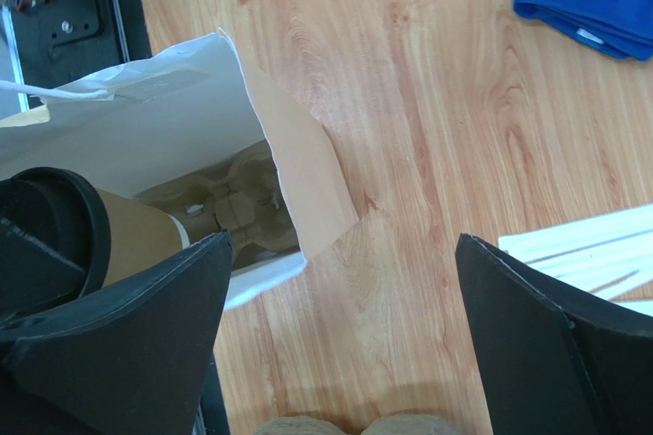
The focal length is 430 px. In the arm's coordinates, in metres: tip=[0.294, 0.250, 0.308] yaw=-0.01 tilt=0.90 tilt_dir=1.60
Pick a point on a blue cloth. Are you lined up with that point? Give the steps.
Blue cloth: pixel (621, 1)
Going straight down, the gripper lands at: (362, 217)
Error right in the picture ≈ 0.241 m
Error up in the picture ≈ 0.198 m
Picture right, in the arm's axes = (cos(yaw), sin(yaw)) = (cos(-0.01), sin(-0.01)) = (1.000, -0.010)
Picture up, in the arm's axes = (-sin(yaw), cos(yaw)) = (0.010, 1.000)
Move = error right · picture right + error up · picture up = 0.241 · (1.000, -0.010) + 0.198 · (0.010, 1.000) = (0.243, 0.196) m
Target = tip + move = (0.294, 0.250) + (0.243, 0.196) = (0.537, 0.446) m
Length of the move = √(0.243² + 0.196²) = 0.312 m
Lined up (within 0.02 m)? 0.312 ≥ 0.02, so no
